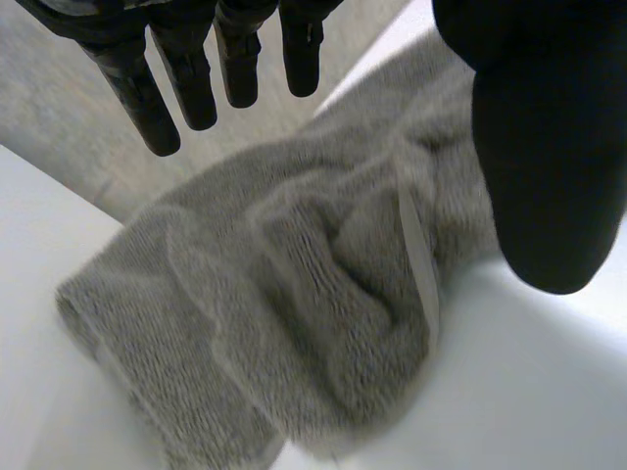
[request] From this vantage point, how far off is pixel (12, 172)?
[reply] 371 millimeters
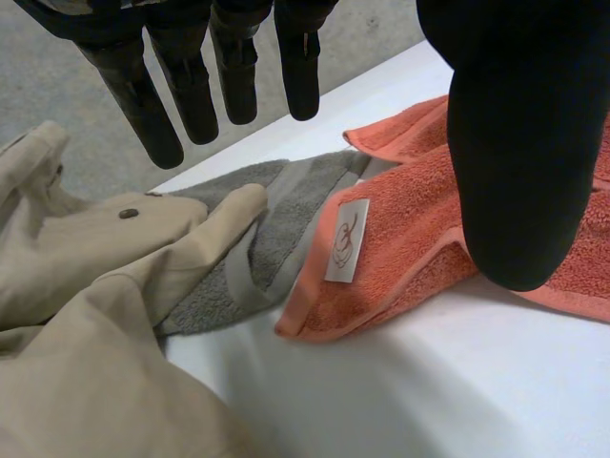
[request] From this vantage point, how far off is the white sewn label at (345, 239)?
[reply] 227 millimeters
